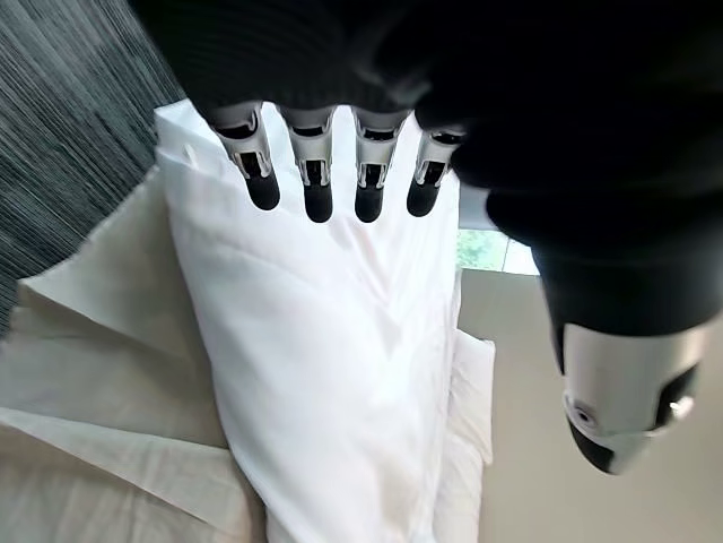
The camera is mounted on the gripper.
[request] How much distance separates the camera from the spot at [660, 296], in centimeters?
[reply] 7.4 cm
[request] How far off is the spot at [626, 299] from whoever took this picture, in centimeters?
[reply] 7.7 cm
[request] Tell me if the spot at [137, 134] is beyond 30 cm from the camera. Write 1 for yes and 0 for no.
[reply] 1
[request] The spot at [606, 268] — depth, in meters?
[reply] 0.075 m
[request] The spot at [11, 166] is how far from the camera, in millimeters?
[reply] 541 mm
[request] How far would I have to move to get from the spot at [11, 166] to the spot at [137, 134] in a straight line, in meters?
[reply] 0.245 m
